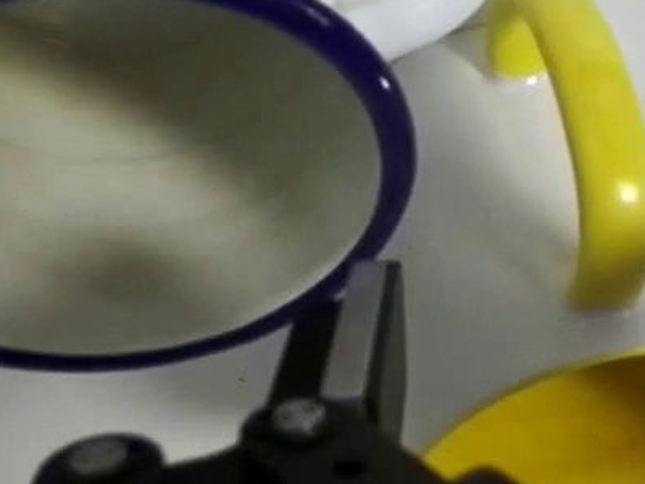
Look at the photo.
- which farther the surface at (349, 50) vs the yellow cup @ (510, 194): the yellow cup @ (510, 194)
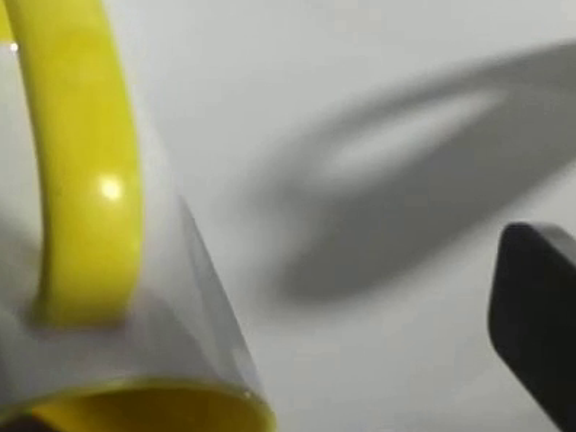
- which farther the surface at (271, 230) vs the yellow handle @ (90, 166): the surface at (271, 230)
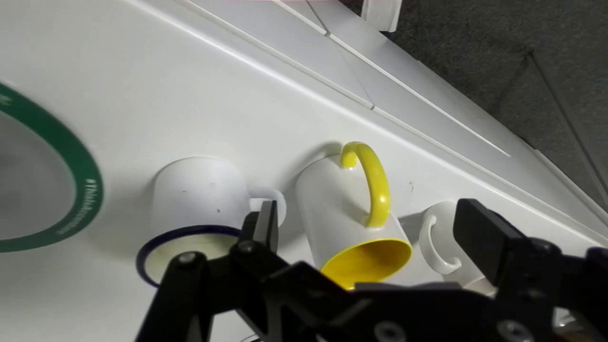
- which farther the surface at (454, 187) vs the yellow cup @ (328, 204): the surface at (454, 187)
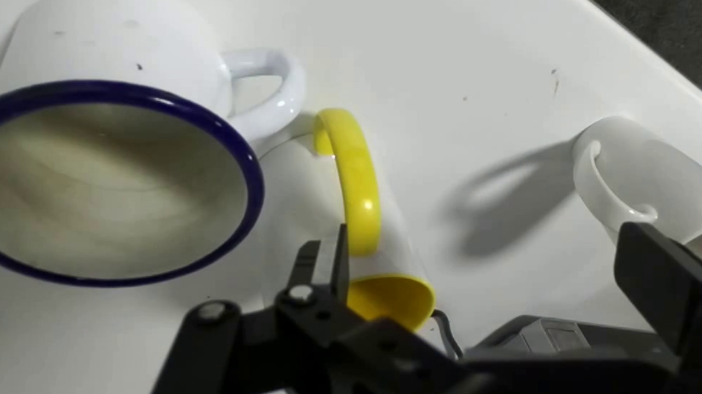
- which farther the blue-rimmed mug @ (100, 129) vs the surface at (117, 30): the blue-rimmed mug @ (100, 129)
